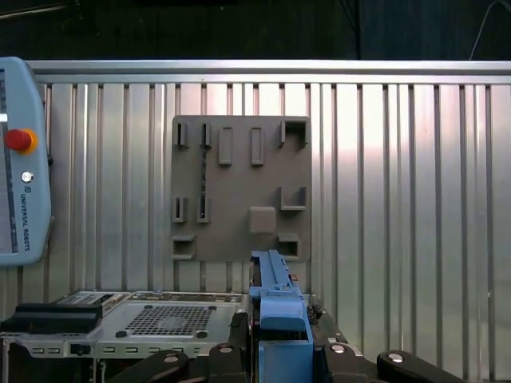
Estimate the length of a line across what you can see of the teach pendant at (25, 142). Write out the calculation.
Physical size ≈ 28.3 cm
Edge pixels: (25, 63), (25, 264)
Size in the image = 264 - 63 = 201 px
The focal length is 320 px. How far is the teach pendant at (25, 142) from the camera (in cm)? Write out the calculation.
Distance = focal length * physical size / size in the image = 320 * 28.3 / 201 = 45.1 cm
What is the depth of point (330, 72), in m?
0.480
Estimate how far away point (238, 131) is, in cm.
46.7
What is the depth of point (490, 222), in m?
0.477
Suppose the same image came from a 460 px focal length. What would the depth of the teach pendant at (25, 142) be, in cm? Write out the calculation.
Distance = focal length * physical size / size in the image = 460 * 28.3 / 201 = 64.8 cm
